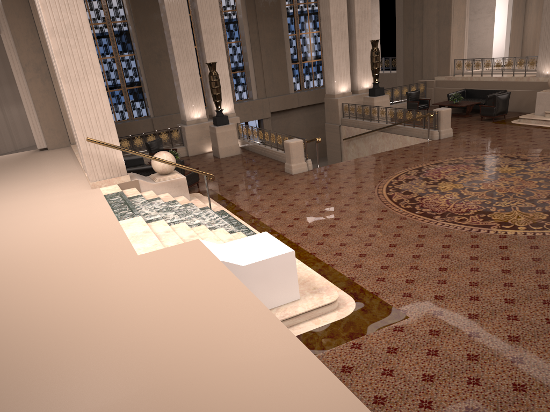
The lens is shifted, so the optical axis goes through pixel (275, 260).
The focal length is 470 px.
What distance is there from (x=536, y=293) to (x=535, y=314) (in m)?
0.49

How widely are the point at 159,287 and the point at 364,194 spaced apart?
617 centimetres

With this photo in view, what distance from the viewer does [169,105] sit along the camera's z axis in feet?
71.3

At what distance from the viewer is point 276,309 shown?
5742 millimetres

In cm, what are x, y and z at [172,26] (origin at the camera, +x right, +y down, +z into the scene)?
(-317, -722, 1457)

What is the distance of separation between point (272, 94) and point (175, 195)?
15.7 meters

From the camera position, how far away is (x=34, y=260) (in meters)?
5.92

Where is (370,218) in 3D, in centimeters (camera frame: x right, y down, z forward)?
(174, -76, 857)

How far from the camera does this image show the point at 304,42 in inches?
950

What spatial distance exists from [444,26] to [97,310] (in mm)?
18761

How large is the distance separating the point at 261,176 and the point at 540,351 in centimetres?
868

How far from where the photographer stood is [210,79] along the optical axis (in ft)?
46.8

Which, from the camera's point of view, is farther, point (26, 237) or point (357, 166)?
point (357, 166)

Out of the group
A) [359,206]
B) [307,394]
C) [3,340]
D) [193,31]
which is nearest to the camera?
[307,394]

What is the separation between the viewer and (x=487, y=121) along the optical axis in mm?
15264

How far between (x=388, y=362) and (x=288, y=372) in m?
1.84

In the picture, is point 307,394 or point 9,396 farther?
point 9,396

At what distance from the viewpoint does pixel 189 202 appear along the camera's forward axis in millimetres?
9281

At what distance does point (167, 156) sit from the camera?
379 inches

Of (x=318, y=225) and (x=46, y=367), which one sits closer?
(x=46, y=367)

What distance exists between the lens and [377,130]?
15588mm

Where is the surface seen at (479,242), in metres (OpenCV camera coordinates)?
(3.08, -0.26, 7.12)

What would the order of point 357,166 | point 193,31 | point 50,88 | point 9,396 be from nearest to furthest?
1. point 9,396
2. point 357,166
3. point 50,88
4. point 193,31
